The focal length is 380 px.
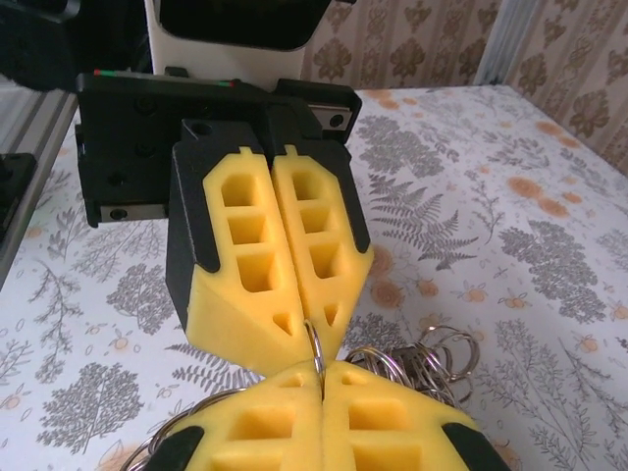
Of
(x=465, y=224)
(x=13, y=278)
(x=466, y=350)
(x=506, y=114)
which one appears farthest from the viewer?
(x=506, y=114)

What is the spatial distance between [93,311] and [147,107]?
0.255m

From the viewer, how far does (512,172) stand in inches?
19.26

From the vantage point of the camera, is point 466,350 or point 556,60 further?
point 556,60

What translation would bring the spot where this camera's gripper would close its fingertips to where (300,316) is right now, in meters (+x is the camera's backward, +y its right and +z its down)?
(-0.005, -0.005, -0.015)

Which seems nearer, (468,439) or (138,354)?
(468,439)

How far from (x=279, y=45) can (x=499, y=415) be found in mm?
278

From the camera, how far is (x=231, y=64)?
0.437ft

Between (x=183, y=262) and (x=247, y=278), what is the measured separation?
0.018 meters

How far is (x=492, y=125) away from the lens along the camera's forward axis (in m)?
0.575

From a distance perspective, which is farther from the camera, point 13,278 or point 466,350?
point 13,278

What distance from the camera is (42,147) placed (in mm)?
463

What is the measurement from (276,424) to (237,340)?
0.032m

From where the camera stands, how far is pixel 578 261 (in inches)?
15.08

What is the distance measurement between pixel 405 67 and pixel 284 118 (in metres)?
0.670

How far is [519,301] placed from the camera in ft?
1.124

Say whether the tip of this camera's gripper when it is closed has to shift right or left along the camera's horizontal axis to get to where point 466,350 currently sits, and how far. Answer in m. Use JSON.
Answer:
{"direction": "right", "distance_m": 0.119}

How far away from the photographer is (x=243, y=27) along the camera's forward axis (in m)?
0.116

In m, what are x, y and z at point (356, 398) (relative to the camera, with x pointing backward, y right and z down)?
(-0.071, 0.007, 0.031)

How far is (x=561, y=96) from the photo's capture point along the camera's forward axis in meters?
0.621

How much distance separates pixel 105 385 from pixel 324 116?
0.244m

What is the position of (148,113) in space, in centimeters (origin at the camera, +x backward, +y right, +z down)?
(-11.4, -5.0, -3.6)

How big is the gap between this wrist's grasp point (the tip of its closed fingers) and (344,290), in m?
0.026

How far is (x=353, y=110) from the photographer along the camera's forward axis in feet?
0.522

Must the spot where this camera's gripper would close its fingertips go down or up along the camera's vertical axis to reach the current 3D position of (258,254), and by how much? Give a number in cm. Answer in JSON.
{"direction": "up", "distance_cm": 3.1}

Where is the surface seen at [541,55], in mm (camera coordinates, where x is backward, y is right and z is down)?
(-650, 385, -308)

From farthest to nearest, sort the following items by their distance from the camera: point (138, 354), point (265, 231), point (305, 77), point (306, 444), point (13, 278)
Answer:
point (305, 77), point (13, 278), point (138, 354), point (265, 231), point (306, 444)
